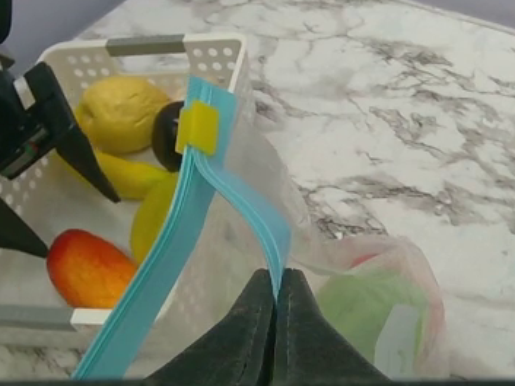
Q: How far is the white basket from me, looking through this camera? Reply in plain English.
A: I'd say 15.0 inches.
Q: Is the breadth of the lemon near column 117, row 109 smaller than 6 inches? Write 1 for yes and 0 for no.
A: 1
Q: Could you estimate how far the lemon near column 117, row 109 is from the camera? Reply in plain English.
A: 20.2 inches from the camera.
